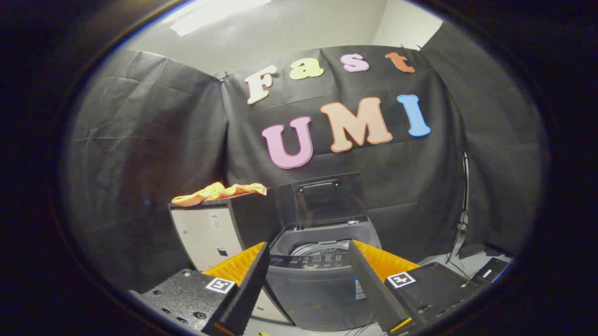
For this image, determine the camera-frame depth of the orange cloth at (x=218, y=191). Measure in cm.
~46.9 centimeters
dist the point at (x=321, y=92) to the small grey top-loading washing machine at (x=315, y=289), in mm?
~1057 millimeters
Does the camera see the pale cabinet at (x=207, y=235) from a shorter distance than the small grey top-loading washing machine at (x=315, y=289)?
Nope
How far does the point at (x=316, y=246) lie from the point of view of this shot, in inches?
~24.2 inches
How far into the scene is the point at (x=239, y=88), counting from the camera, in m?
~1.027 meters
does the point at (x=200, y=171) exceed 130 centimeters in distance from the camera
Nope
